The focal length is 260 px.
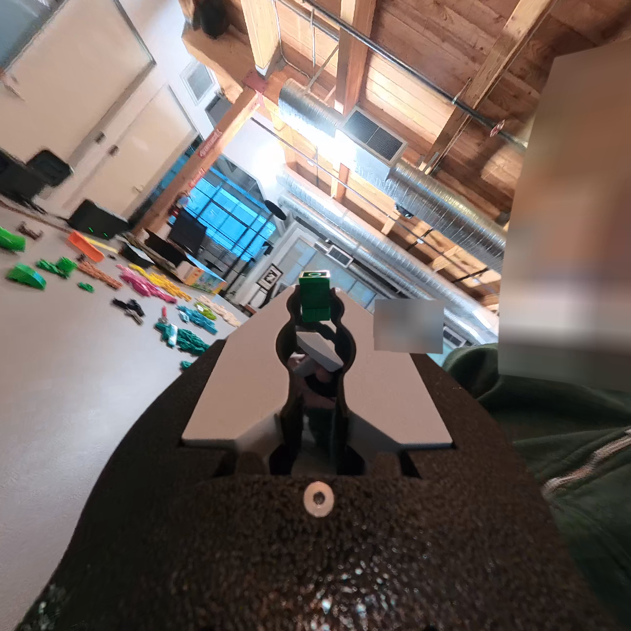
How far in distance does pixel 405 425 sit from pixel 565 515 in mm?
223

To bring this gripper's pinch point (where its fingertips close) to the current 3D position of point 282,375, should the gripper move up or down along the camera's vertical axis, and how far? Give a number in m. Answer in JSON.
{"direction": "down", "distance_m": 0.033}

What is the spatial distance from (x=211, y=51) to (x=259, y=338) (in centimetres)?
520.0

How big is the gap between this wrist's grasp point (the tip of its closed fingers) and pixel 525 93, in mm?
3297

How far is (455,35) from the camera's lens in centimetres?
220.3

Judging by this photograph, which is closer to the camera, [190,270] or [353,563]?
[353,563]

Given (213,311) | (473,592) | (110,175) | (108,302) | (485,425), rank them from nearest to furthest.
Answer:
(473,592), (485,425), (108,302), (213,311), (110,175)

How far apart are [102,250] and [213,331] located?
251mm

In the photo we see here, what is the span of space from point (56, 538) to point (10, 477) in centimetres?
3.1

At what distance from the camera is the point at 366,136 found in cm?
272.8

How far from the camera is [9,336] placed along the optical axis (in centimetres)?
16.4

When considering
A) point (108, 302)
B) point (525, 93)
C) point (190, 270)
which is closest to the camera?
point (108, 302)

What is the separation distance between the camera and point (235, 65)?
141.12 inches

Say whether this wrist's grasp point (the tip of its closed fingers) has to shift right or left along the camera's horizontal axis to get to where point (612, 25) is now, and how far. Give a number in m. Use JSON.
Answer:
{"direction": "right", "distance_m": 1.872}

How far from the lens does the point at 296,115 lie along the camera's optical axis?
2.973m

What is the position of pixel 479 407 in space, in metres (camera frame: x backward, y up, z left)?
(-0.072, -0.025, -0.044)

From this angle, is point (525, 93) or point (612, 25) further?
point (525, 93)

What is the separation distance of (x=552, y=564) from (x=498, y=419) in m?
0.307

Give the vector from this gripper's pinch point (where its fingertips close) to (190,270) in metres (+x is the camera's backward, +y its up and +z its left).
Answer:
(-0.587, 0.110, 0.349)

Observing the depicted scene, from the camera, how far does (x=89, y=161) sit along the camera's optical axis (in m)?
3.639

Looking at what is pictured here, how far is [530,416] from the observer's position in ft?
0.897

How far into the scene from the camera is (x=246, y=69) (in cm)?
358.1

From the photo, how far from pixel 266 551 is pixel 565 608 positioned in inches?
1.78

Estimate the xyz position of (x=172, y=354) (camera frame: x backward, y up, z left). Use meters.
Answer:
(-0.296, -0.044, 0.160)

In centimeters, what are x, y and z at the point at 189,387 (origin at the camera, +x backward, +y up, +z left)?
(-7.6, -2.1, 3.6)

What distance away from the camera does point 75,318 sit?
0.230m

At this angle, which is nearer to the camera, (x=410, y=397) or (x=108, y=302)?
(x=410, y=397)
